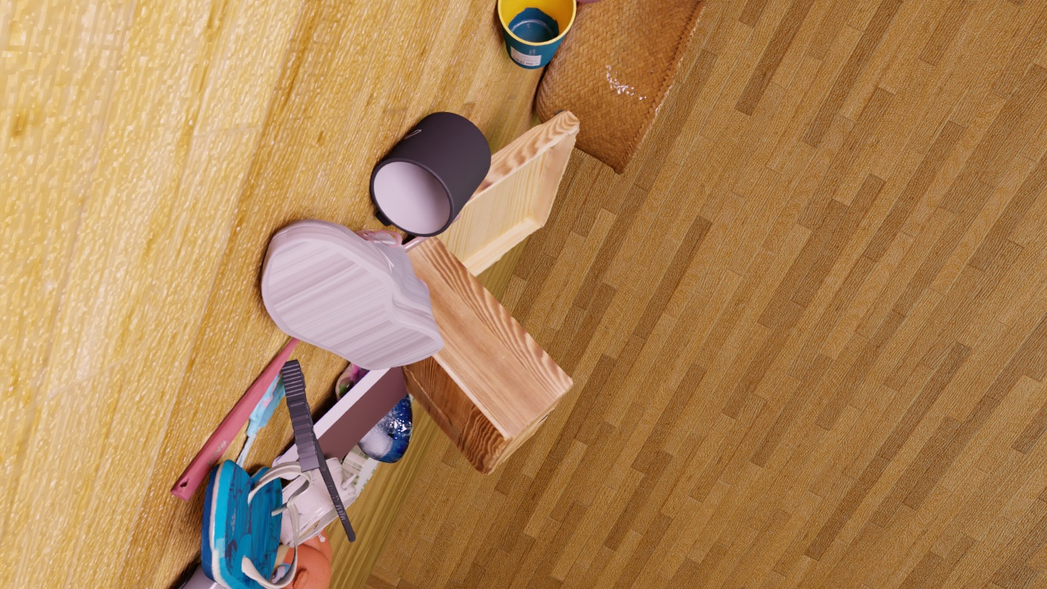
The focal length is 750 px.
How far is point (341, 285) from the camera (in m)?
0.543
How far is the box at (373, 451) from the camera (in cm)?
120.7
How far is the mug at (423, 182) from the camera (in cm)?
67.5
